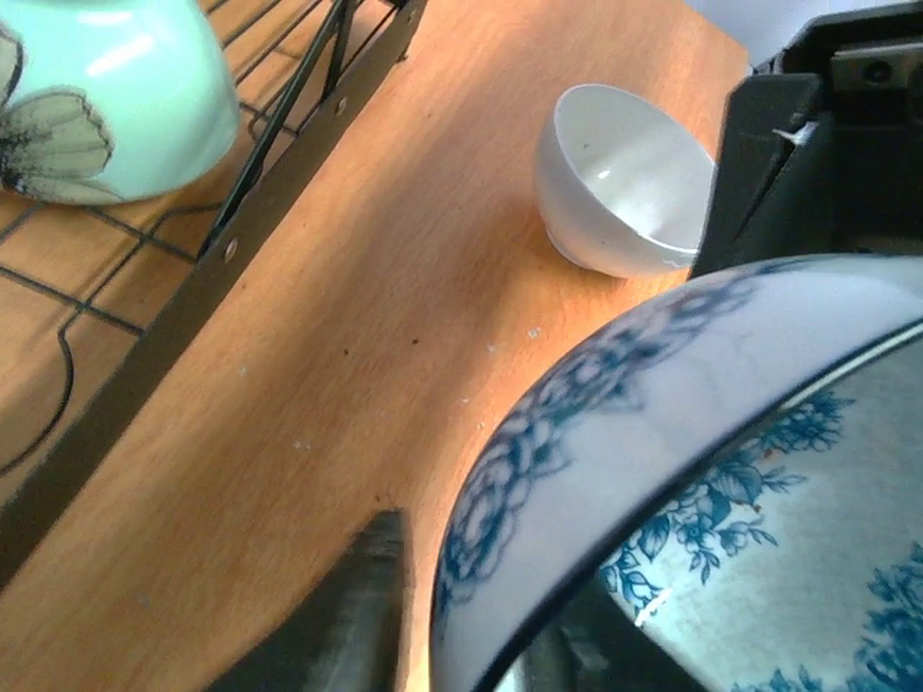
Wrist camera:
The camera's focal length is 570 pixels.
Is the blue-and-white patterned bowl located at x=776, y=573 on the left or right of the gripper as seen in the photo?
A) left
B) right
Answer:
B)
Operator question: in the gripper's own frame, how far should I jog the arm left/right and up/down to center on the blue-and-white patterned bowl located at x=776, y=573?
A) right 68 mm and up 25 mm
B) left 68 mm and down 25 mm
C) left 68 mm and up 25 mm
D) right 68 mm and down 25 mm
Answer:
D)
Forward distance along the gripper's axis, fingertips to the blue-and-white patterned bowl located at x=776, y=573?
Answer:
17 mm.
